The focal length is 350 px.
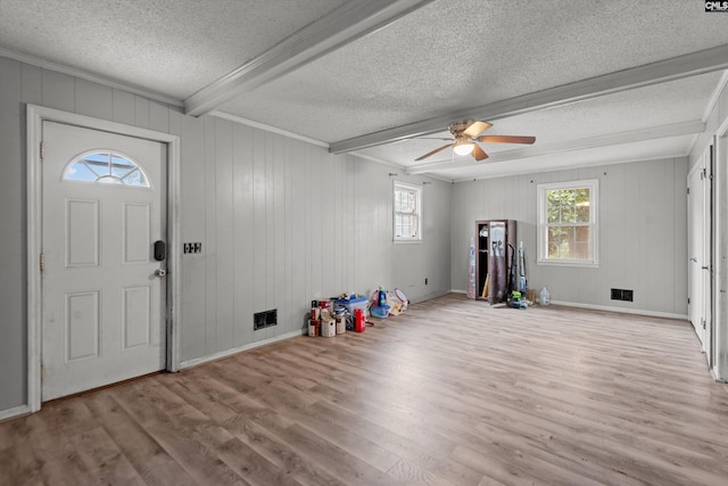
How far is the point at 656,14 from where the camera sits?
202 cm

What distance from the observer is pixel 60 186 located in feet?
8.75

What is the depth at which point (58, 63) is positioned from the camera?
2.58m

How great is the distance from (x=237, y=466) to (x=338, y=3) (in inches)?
103

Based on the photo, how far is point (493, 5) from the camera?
1.92m

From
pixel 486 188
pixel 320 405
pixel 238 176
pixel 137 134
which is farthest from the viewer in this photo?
pixel 486 188

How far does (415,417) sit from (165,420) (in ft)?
5.60

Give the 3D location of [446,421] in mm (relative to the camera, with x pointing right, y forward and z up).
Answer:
(552, 2330, -1196)

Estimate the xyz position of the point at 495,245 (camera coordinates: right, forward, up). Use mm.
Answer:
(2456, 6504, -43)

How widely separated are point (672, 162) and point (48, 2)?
23.7ft

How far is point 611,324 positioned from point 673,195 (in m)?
2.25

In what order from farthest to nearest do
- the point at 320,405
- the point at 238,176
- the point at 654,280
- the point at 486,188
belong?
the point at 486,188, the point at 654,280, the point at 238,176, the point at 320,405

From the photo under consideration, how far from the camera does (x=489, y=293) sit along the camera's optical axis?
6.33 meters

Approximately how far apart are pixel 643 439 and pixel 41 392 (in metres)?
4.10

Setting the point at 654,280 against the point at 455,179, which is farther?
the point at 455,179

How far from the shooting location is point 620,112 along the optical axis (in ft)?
11.7

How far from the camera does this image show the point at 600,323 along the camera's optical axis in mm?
4953

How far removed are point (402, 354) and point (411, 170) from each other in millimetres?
3675

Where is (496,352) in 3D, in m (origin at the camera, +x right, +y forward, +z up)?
(1.43, 3.74, -1.18)

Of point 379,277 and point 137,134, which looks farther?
point 379,277

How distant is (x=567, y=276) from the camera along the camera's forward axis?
6230 mm

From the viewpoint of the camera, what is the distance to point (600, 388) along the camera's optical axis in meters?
2.83

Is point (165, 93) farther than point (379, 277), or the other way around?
point (379, 277)
